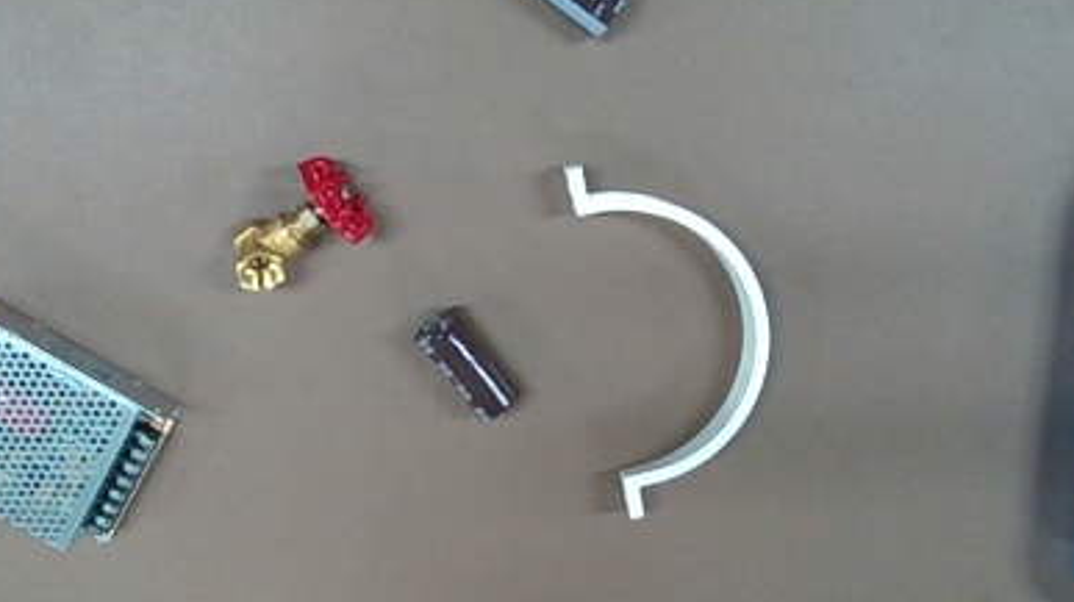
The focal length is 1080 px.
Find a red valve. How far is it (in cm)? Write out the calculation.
Location: (337, 201)
Edge pixels: (306, 158), (363, 236)
Size in the image = √((363 − 306)² + (236 − 158)²) = 97 px
True size ≈ 4.9 cm
Distance from the camera = focal length × true size ÷ size in the image = 1080 × 4.9 ÷ 97 = 54.6 cm
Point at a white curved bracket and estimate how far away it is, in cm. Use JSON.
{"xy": [720, 431], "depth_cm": 59.2}
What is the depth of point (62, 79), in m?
0.577
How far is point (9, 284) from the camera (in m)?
0.604
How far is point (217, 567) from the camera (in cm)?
64.2
